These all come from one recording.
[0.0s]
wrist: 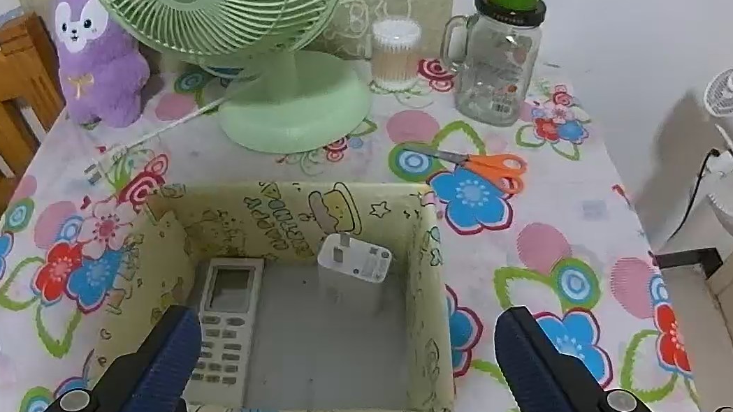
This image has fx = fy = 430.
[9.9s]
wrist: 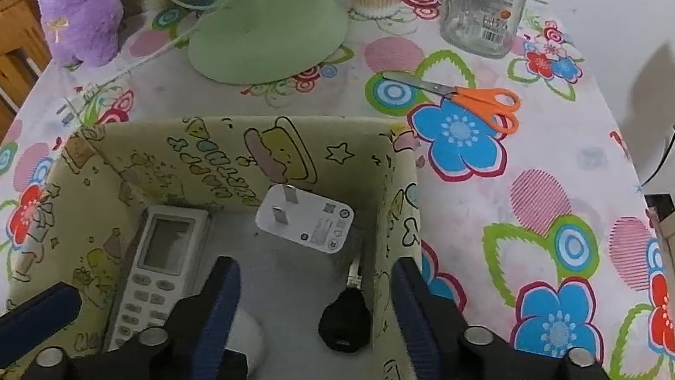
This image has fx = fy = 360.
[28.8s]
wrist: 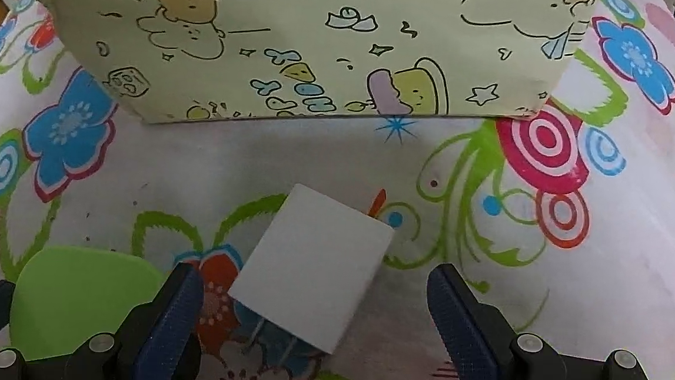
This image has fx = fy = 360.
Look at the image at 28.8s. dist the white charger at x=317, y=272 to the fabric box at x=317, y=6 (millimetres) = 80
